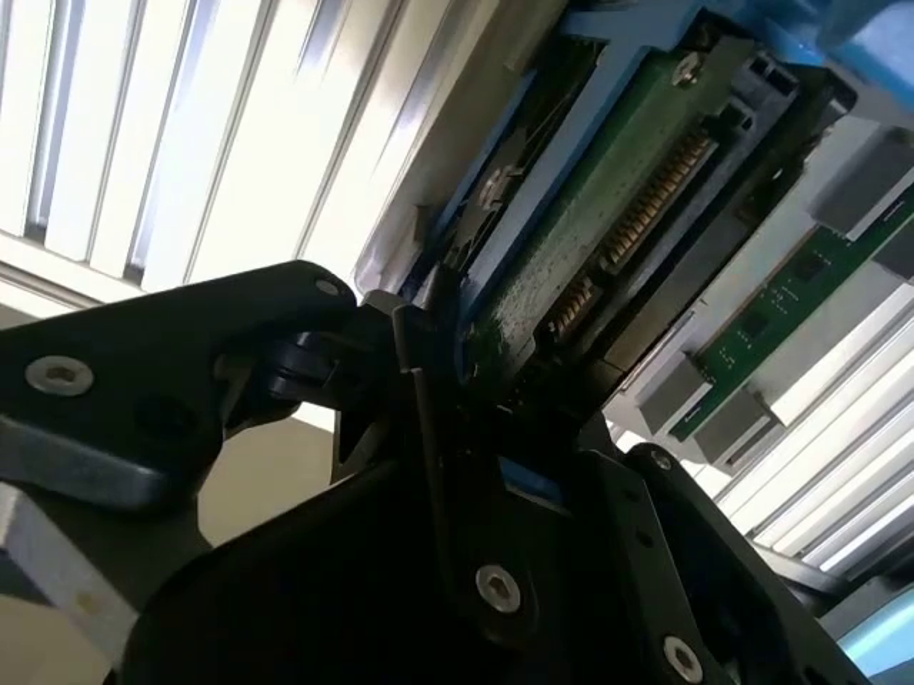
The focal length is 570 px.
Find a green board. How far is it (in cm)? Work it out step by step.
Location: (826, 260)
Edge pixels: (766, 283), (803, 321)
Apparent size = √((803 − 766)² + (321 − 283)²) = 53 px
Physical size ≈ 2.1 cm
Depth = focal length × physical size / apparent size = 570 × 2.1 / 53 = 22.6 cm
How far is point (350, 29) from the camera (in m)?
0.197
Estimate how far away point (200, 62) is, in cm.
20.4
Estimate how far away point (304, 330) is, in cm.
10.0
